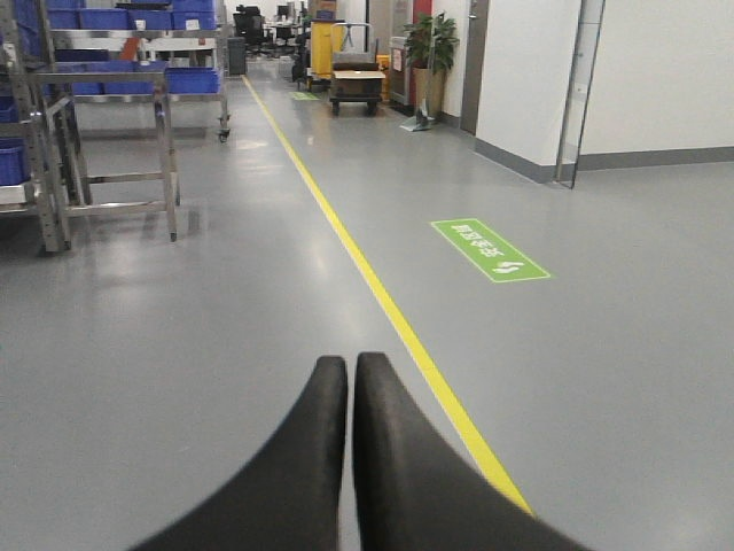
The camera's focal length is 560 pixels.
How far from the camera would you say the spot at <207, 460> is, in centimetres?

Roughly 137.7 centimetres

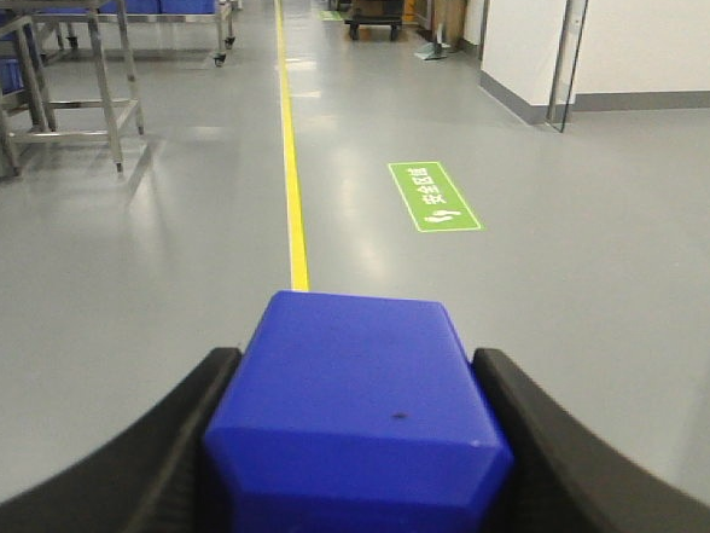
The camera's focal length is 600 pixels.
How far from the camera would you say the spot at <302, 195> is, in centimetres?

Roughly 263.1 centimetres

